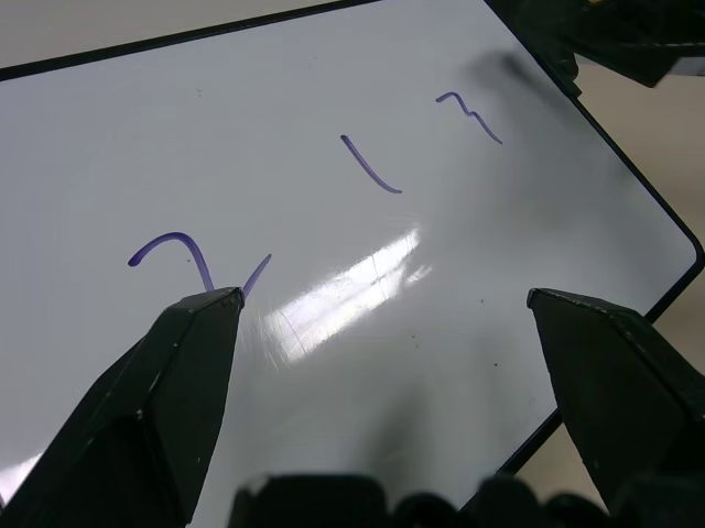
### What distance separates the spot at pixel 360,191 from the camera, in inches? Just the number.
7

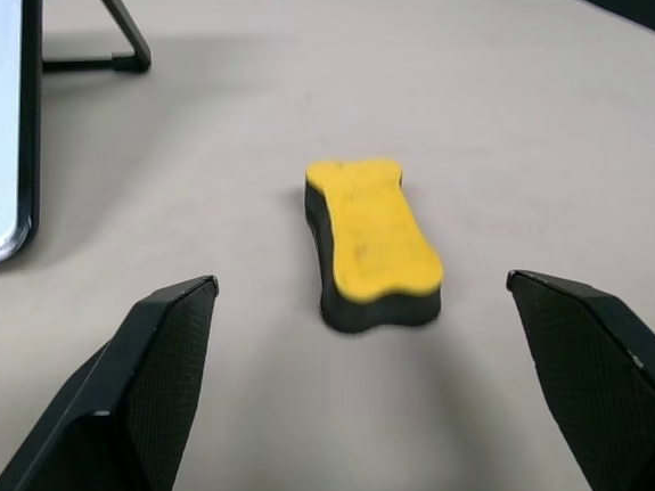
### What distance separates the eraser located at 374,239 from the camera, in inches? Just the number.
6

